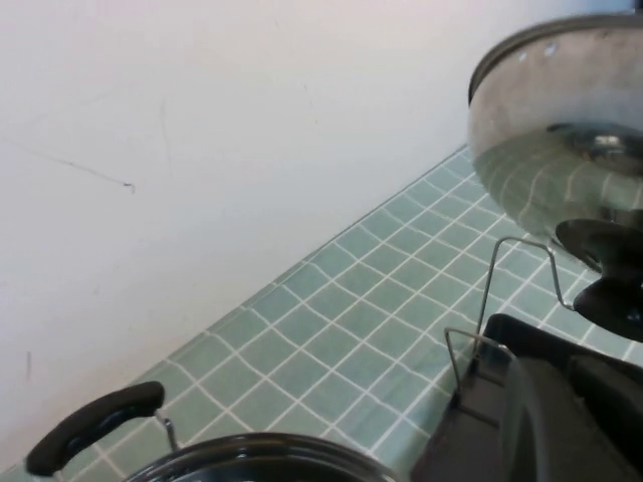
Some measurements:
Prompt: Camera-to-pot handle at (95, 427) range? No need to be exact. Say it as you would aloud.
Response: thirteen inches

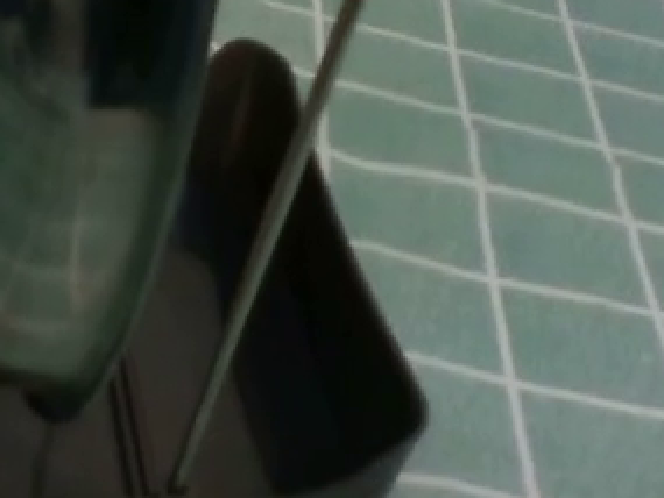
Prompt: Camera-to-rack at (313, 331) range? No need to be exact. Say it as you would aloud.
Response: fourteen inches

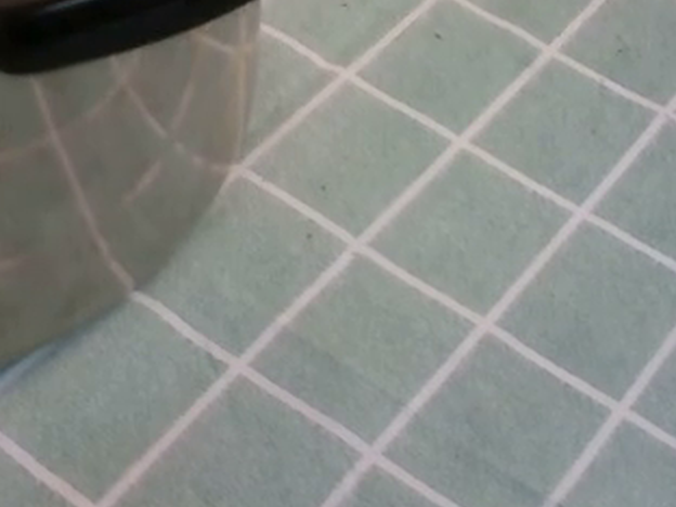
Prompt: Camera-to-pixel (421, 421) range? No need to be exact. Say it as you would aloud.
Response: thirteen inches

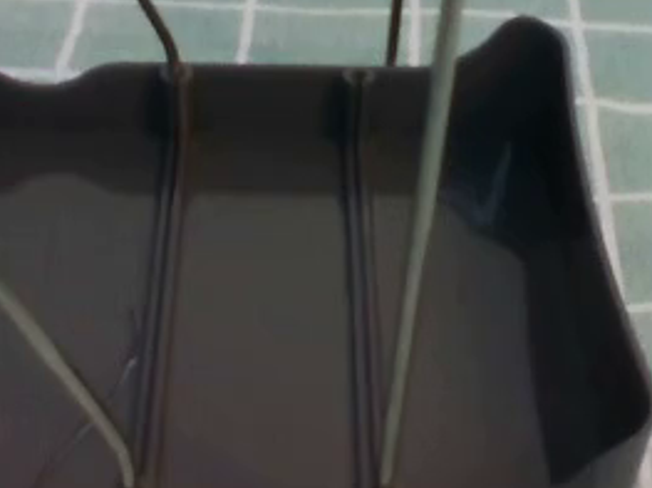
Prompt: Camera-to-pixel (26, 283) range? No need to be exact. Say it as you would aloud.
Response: fifteen inches

